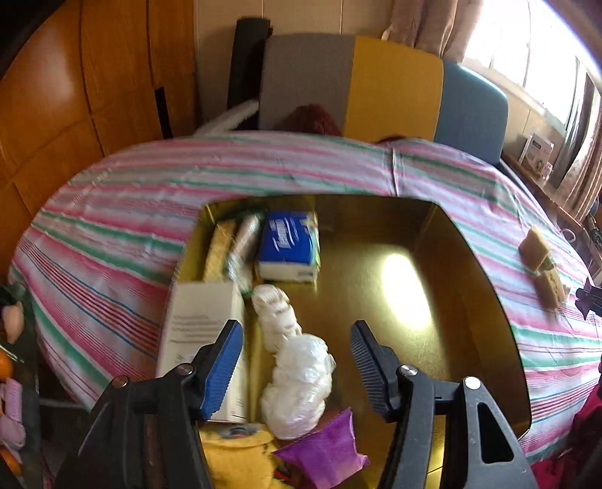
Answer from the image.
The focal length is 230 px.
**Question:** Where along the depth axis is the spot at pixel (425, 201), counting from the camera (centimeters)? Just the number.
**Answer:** 23.6

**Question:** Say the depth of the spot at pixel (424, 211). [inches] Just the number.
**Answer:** 9.6

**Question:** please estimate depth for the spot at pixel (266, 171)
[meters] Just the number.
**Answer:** 0.356

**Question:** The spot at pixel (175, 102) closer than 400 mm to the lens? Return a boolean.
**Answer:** False

